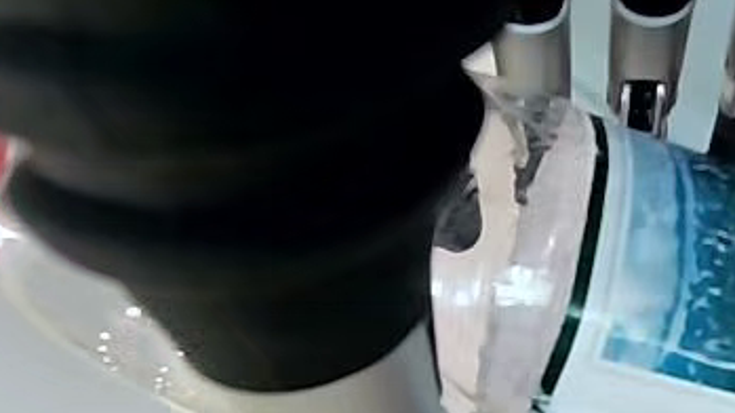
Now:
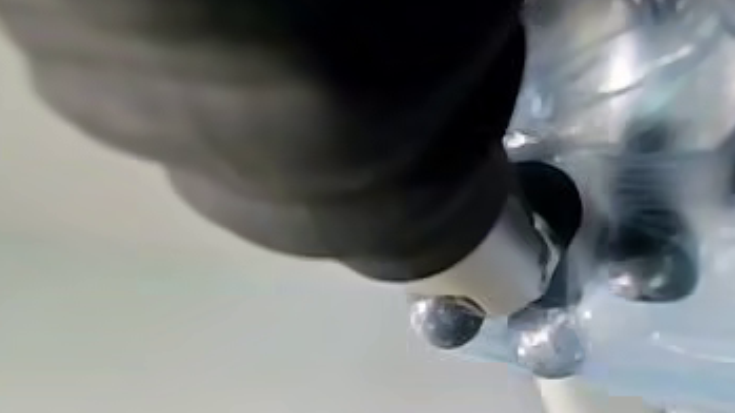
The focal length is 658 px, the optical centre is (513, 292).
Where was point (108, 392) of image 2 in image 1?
out of view
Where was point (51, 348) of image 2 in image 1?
out of view
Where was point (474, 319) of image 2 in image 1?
on the gripper
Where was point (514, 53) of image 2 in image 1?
on the gripper
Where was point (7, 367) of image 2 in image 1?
out of view
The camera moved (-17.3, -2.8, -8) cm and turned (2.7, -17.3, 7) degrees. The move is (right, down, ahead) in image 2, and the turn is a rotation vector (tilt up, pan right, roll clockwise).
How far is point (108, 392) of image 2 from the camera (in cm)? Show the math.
In image 1: out of view, so can't triangulate
Estimated depth ≈ 143.3 cm
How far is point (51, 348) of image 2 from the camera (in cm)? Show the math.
In image 1: out of view, so can't triangulate
Estimated depth ≈ 143.9 cm
